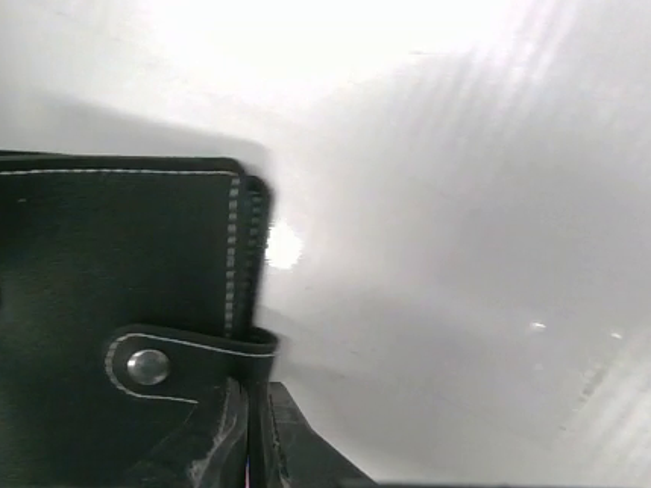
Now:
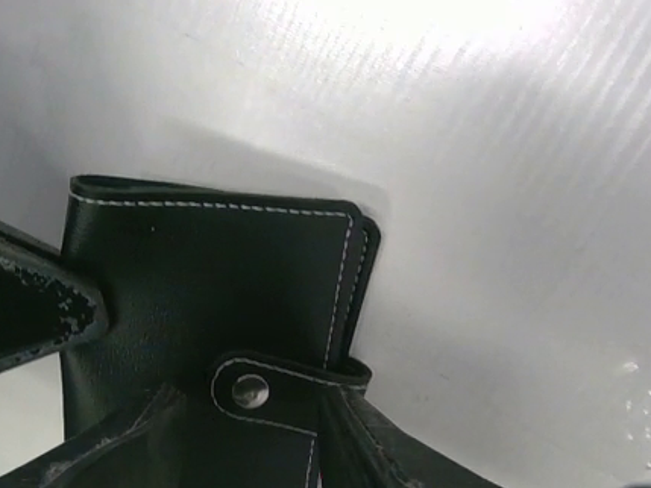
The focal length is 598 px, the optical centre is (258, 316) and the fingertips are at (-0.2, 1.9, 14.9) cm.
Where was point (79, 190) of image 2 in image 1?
out of view
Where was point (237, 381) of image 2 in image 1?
[134, 357]
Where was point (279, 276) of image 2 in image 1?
[168, 243]
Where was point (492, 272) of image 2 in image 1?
[389, 231]
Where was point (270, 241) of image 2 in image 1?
[151, 206]
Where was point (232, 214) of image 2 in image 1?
[106, 179]
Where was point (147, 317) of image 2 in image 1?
[31, 296]
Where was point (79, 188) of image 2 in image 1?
out of view
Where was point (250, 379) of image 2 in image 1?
[147, 354]
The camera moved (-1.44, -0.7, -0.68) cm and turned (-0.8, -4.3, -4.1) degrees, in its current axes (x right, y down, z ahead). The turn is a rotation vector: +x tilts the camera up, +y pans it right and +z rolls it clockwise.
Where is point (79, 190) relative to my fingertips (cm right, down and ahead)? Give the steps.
Match in image 1: out of view, so can't triangulate
Depth by eye: about 13.7 cm
Right of the camera = (x - centre x) * depth / focal length = (79 - 258) * 13.7 / 598 = -4.1 cm
Down from the camera = (y - centre y) * depth / focal length = (190 - 316) * 13.7 / 598 = -2.9 cm
Offset = (right, down, depth) - fingertips = (-4.1, -2.9, 13.7) - (-0.2, 1.9, 14.9) = (-3.9, -4.8, -1.2) cm
If I closed now, would that point be between the fingertips? no
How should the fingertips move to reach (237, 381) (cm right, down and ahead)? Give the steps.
Match in image 1: (134, 357)
Lens distortion: small
Corrected for the turn = (134, 357) rotated by (0.8, 4.3, 4.1) degrees = (178, 341)
Disparity in x = 178 - 237 = -59 px
Pixels from centre = 178 - 258 = -80 px
Depth = (focal length * move right - pixels from centre * move ahead) / disparity = (598 * (-1.44) - (-80) * (-0.68)) / (-59) = (-861.12 - 54.4) / (-59) = -915.52 / (-59) = 15.5 cm
Right of the camera = (x - centre x) * depth / focal length = (237 - 258) * 15.5 / 598 = -0.5 cm
Down from the camera = (y - centre y) * depth / focal length = (381 - 316) * 15.5 / 598 = 1.7 cm
Offset = (right, down, depth) - fingertips = (-0.5, 1.7, 15.5) - (-0.2, 1.9, 14.9) = (-0.3, -0.2, 0.6) cm
If I closed now, would that point be between the fingertips? maybe
